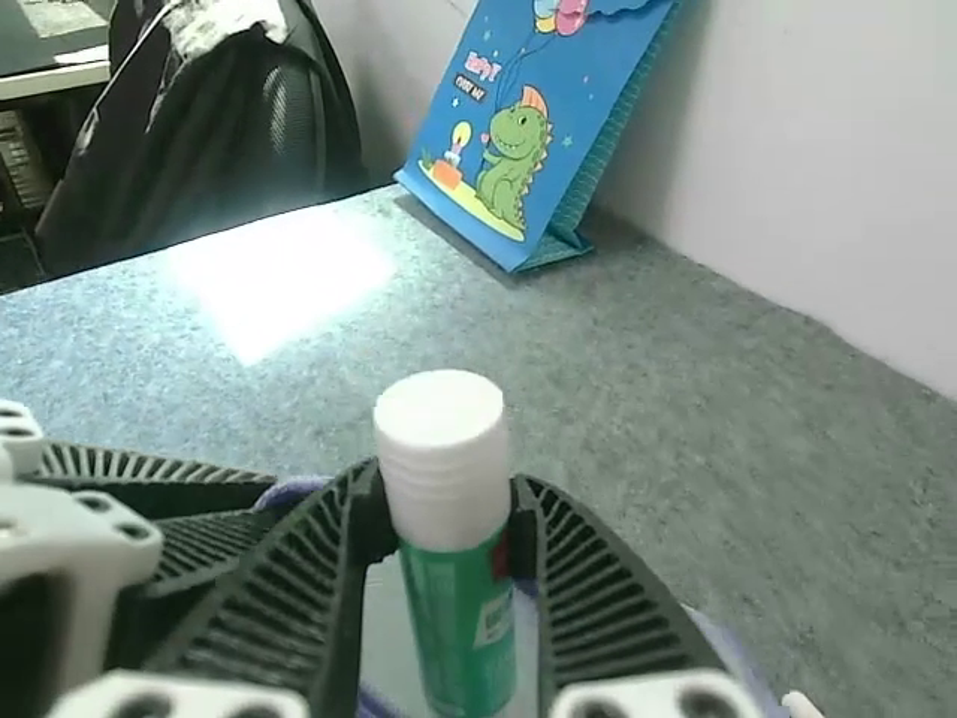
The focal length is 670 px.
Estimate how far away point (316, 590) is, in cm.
9.2
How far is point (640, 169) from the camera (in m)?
0.56
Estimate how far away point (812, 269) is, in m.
0.47
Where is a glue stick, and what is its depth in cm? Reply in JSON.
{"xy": [440, 419], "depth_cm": 11.2}
